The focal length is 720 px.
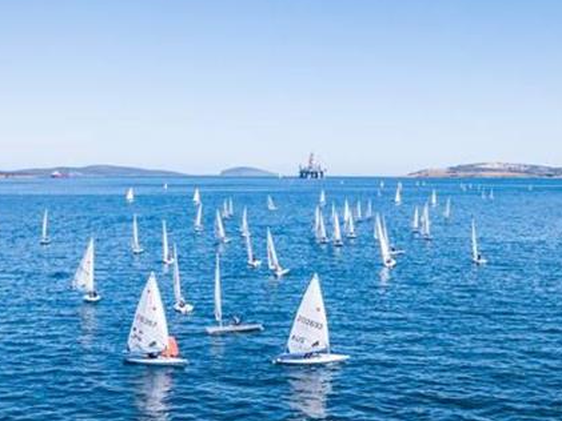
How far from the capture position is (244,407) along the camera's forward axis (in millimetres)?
52947

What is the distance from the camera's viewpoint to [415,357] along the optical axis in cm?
6523

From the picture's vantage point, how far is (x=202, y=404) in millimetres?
53865

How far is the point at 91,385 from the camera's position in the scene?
58.5m

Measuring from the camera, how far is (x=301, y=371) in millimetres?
61612

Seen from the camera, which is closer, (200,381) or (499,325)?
(200,381)

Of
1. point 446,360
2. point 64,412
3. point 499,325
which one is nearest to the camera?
point 64,412

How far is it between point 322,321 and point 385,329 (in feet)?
53.5

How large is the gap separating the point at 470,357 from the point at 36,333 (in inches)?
1726

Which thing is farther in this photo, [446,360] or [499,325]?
[499,325]

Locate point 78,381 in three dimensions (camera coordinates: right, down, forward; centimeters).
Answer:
(-1621, 1380, 5960)

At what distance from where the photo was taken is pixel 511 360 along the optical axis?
6362 centimetres

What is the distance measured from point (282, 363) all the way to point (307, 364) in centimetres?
225

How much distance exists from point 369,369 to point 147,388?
18474 mm

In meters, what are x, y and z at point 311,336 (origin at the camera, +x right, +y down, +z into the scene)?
(2.75, 11.04, 63.06)

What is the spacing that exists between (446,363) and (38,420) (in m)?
33.6

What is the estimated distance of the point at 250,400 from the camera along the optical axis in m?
54.4

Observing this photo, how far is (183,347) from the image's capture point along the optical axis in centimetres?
7080

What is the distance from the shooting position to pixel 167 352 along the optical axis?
211 ft

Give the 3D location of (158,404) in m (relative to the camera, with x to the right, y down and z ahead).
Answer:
(-8.92, 14.26, 53.97)

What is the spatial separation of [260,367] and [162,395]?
10.2 metres

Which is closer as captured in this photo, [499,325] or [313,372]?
[313,372]

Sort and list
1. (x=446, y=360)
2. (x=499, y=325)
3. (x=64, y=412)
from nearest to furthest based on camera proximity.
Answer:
(x=64, y=412) < (x=446, y=360) < (x=499, y=325)
